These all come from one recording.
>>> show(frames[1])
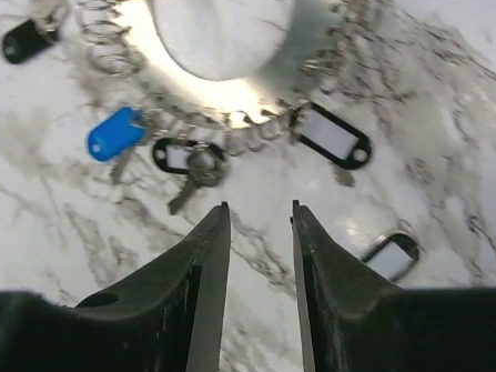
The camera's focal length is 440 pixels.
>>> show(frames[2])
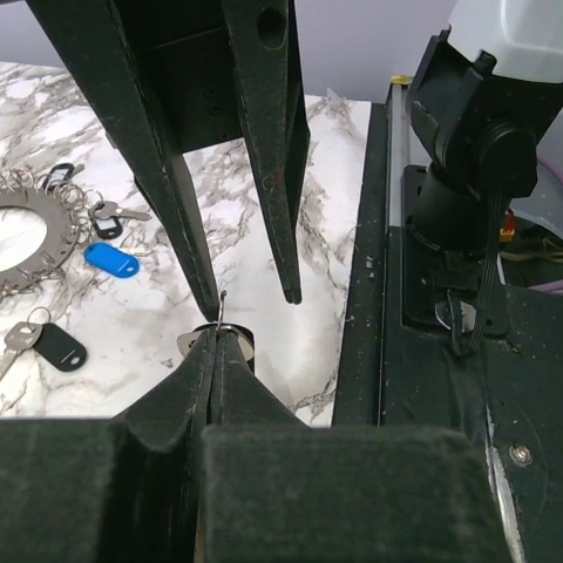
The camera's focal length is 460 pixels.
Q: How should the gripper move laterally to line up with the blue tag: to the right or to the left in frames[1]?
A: left
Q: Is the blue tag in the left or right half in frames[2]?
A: left
